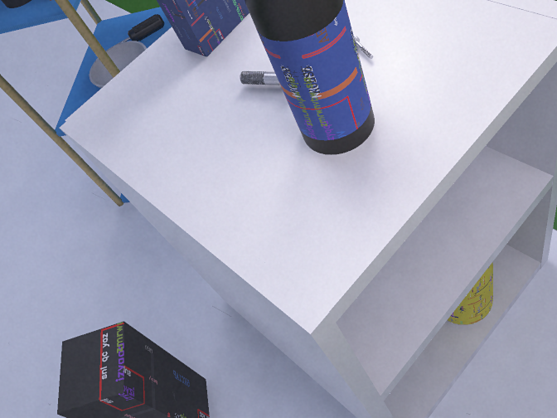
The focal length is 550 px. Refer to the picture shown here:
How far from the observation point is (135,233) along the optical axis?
87.0cm

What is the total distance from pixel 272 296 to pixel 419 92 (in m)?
0.170

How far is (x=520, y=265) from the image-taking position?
0.629 meters

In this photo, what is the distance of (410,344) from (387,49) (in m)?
0.235

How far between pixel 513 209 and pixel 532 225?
111 millimetres

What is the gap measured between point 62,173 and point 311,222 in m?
0.788

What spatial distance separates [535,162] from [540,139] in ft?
0.112

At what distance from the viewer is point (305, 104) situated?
1.066ft

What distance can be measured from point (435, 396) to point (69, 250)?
23.90 inches

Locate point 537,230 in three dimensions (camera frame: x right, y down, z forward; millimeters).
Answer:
(277, 23, 577)

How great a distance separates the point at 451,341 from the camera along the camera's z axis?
0.607 m

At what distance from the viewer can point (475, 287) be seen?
1.753ft

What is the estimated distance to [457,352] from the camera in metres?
0.599

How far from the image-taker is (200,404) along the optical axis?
0.652 meters

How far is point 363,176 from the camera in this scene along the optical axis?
34.3 centimetres

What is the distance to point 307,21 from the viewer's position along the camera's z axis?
276mm

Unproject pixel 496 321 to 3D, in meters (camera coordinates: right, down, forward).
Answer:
(0.242, 0.125, 0.604)

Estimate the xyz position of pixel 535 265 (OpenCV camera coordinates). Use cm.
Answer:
(29.6, 6.6, 62.3)
